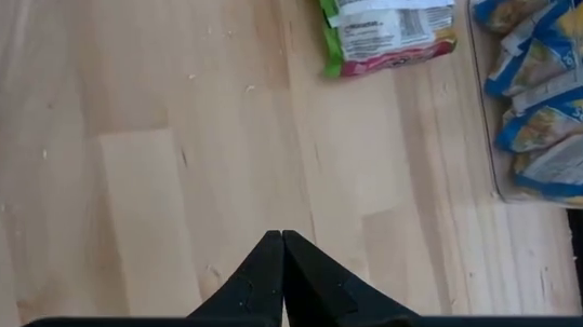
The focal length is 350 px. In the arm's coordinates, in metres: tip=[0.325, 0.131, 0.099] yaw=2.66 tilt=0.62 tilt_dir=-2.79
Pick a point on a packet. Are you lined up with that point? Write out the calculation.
Packet: pixel (539, 56)
Spot straight below the gripper: (187, 228)
Gap right in the picture ≈ 0.334 m
Gap up in the picture ≈ 0.161 m
Picture right, in the arm's axes = (cos(yaw), sin(yaw)) = (cos(2.66), sin(2.66)) = (-0.886, 0.463)
Picture up, in the arm's axes = (-sin(yaw), cos(yaw)) = (-0.463, -0.886)
Move = gap right * picture right + gap up * picture up = 0.334 * (-0.886, 0.463) + 0.161 * (-0.463, -0.886) = (-0.370, 0.012) m
New position = tip + move = (0.325, 0.131) + (-0.370, 0.012) = (-0.045, 0.143) m
Distance to move = sqrt((-0.370)^2 + 0.012^2) = 0.370 m
Lined up (within 0.02 m)? 0.370 >= 0.02, so no
